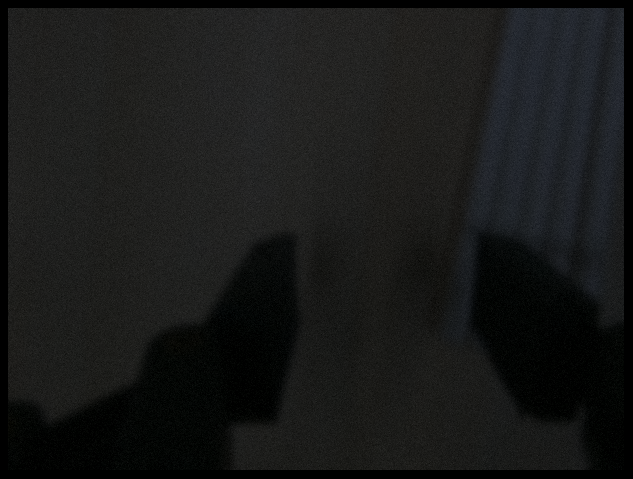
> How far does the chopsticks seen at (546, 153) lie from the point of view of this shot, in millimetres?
112 mm
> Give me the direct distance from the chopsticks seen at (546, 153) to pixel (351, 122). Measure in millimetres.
56 mm
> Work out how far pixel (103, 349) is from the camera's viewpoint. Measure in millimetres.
137 mm
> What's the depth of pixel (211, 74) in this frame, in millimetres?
127 mm
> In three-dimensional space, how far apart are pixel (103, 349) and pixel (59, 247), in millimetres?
35 mm
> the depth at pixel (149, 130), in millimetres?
130 mm
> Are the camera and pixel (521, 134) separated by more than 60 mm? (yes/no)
yes
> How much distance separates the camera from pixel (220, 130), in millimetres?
128 mm
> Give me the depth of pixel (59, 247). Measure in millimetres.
136 mm
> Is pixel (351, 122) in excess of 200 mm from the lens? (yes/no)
no
